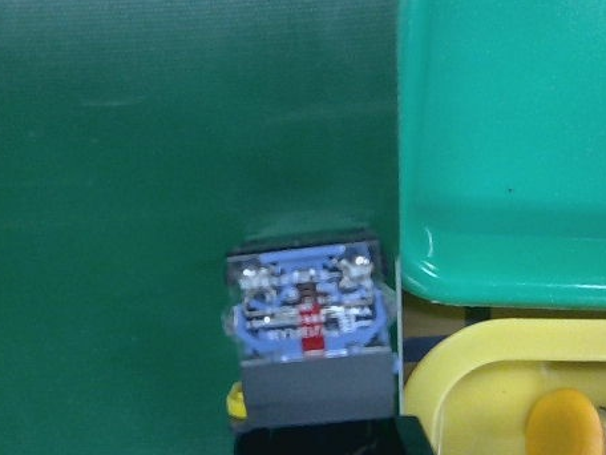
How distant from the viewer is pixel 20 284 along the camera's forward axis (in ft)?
0.495

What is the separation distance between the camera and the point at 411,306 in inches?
9.09

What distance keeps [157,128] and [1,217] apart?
44 mm

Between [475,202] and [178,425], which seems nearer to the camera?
[178,425]

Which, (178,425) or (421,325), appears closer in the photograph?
(178,425)

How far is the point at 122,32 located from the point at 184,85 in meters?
0.019

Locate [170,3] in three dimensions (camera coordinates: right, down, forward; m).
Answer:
(-0.031, -0.053, 0.145)

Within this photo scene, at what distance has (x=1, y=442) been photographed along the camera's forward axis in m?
0.156

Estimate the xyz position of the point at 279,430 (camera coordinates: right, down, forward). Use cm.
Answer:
(-0.6, 4.8, 14.6)

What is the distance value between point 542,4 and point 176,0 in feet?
0.458

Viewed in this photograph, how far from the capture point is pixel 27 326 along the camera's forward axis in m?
0.152

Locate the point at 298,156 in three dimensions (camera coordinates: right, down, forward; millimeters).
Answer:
(-1, -18, 153)

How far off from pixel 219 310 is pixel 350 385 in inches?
1.50

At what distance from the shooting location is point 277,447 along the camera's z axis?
0.471 feet

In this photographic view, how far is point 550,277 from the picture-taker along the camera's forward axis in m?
0.212

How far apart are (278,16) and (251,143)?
0.031 meters

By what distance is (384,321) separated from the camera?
14.3cm

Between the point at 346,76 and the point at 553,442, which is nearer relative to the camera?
the point at 346,76

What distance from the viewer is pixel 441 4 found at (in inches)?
8.60

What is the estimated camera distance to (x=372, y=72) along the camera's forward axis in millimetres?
151

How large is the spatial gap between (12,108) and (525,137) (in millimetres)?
171
